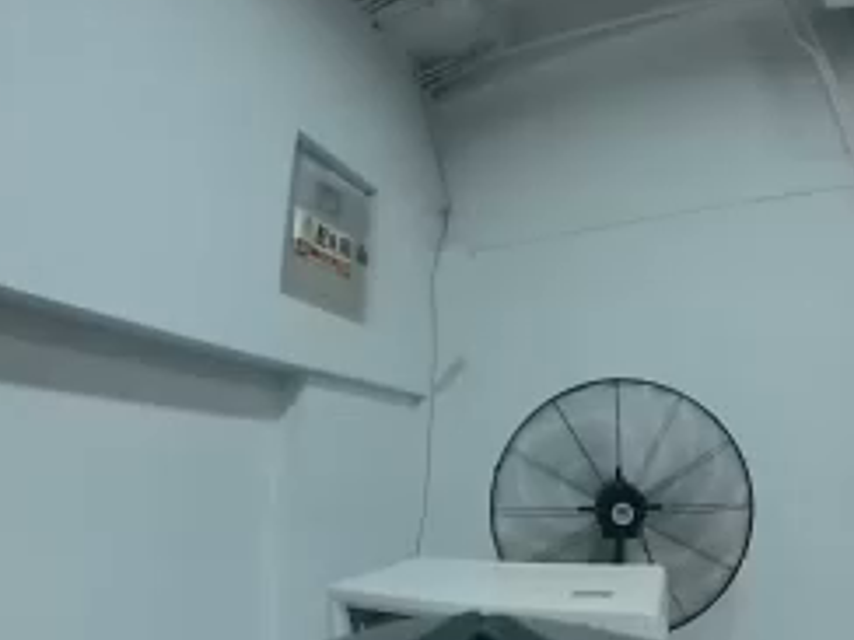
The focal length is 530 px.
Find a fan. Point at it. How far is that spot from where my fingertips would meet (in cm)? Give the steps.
Where the fingertips would meet: pixel (446, 596), depth ≈ 10.7 cm
Fan: pixel (621, 473), depth ≈ 151.9 cm
Ahead = object depth - fingertip depth = 151.9 - 10.7 = 141.2 cm
Right of the fingertips ≈ 43.0 cm
Down from the fingertips ≈ 32.3 cm
Distance = √(ahead² + right² + down²) = √(141.2² + 43.0² + 32.3²) = 151.1 cm
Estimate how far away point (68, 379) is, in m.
1.028
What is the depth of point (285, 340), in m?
1.467
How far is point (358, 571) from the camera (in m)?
1.731
